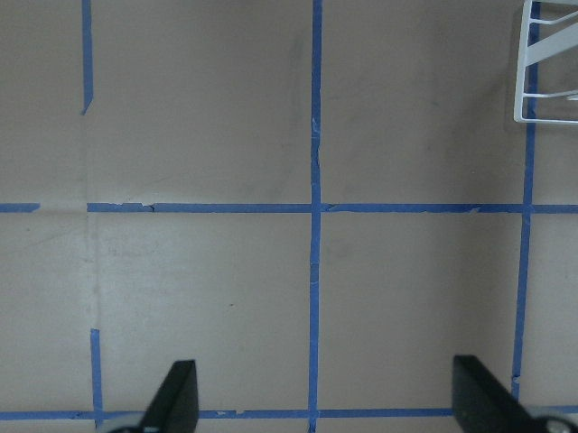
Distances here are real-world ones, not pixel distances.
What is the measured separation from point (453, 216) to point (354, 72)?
0.635 feet

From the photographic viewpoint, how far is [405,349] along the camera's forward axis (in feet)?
1.584

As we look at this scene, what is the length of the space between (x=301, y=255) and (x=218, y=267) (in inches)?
3.68

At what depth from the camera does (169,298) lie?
1.542 feet

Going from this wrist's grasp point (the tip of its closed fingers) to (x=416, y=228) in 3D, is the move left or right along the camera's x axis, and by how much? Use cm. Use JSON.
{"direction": "right", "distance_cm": 12.9}

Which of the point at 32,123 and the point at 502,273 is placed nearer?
the point at 32,123

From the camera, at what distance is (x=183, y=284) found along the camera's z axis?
46.9 cm

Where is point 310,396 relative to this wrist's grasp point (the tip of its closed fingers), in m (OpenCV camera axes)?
(0.011, 0.150, 0.325)

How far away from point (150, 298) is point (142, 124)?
19.1 centimetres

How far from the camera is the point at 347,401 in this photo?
48.7 cm

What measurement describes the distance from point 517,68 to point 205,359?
473mm

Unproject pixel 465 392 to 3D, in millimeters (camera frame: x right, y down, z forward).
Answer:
(56, 57, 135)

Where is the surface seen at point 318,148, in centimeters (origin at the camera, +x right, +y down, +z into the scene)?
(3.0, -7.5, 45.9)

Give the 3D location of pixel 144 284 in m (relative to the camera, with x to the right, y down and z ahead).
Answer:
(-0.163, 0.076, 0.468)

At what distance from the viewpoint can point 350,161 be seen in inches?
18.15

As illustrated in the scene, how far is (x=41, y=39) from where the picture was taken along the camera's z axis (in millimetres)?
440

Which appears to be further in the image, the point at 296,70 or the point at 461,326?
the point at 461,326

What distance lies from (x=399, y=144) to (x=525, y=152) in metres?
0.141

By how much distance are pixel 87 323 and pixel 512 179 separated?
1.646ft

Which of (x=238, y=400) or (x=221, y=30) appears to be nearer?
(x=221, y=30)

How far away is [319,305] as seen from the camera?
0.475 meters

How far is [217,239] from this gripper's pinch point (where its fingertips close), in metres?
0.321

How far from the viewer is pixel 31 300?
46.6 centimetres

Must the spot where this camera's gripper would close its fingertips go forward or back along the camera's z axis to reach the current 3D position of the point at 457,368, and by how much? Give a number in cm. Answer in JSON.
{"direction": "back", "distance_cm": 1.9}

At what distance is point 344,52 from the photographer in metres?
0.450
